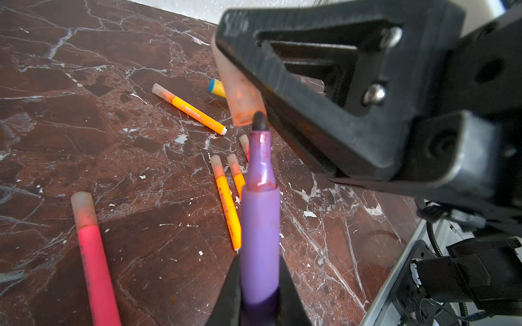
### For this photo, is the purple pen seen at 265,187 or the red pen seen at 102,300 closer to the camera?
purple pen

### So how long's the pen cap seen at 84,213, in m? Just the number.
0.034

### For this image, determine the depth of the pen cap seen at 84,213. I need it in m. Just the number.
0.178

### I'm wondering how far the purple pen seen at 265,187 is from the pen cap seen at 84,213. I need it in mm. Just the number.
210

